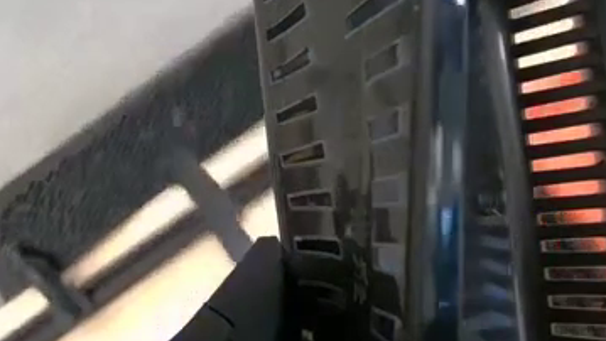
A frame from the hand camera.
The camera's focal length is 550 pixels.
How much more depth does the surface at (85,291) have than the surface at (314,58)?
By about 29.8 centimeters.

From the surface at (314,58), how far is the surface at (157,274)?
Best guess: 34.9 centimeters.

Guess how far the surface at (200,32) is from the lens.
145.6 centimeters.

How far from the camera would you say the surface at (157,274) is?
Maybe 39.6 centimeters.

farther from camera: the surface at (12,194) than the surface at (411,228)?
yes

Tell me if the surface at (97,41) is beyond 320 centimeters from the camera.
no

